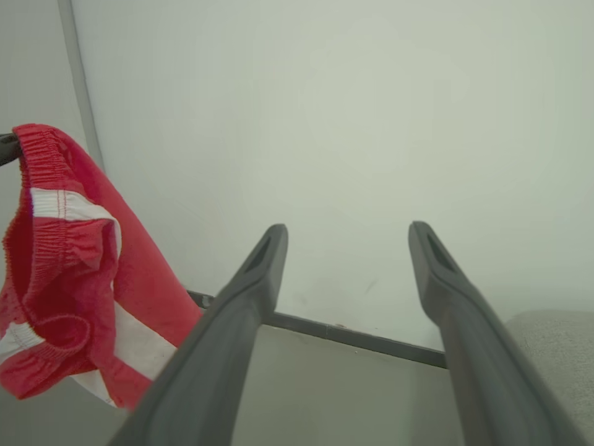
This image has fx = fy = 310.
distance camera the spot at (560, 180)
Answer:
49.6cm
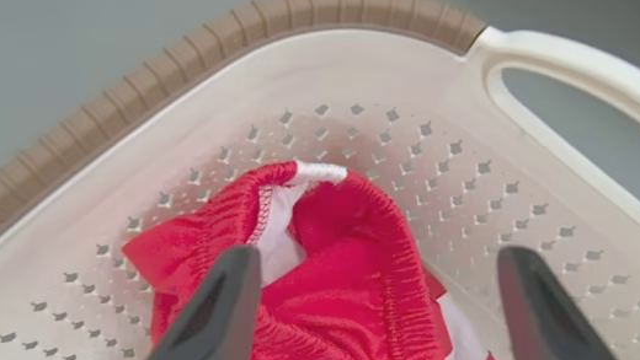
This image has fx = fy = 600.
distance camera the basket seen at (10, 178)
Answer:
19.0cm
